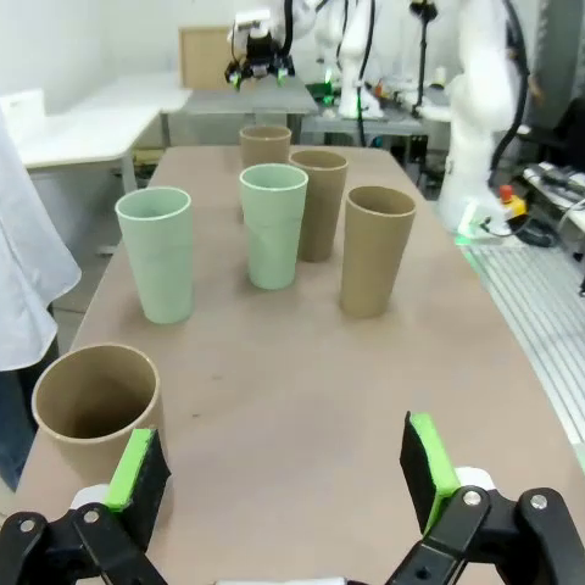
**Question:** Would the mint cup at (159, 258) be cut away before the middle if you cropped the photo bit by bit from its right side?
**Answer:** No

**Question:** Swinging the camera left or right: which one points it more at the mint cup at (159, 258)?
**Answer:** Left

